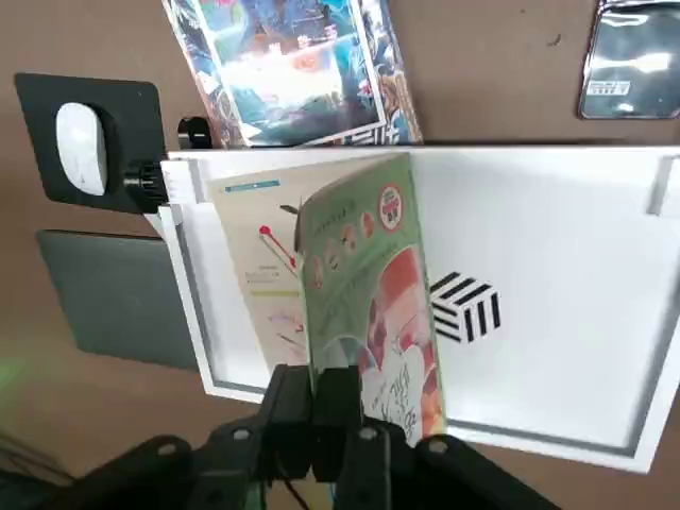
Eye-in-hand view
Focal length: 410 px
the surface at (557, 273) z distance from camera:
30.1 centimetres
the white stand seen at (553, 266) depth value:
30.0 centimetres
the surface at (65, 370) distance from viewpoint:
72.5 centimetres
